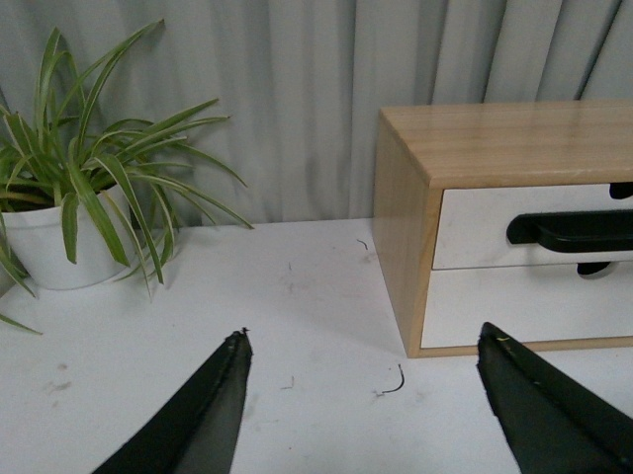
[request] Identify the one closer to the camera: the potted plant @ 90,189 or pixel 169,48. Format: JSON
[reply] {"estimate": "potted plant @ 90,189"}
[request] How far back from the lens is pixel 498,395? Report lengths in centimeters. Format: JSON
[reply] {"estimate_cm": 9.0}
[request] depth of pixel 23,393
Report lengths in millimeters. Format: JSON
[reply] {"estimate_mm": 396}
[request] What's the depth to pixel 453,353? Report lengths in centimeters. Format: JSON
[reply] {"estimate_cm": 41.7}
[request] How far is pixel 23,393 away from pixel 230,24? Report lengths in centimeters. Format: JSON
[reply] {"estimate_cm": 49.8}
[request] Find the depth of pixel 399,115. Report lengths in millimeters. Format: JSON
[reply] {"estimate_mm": 489}
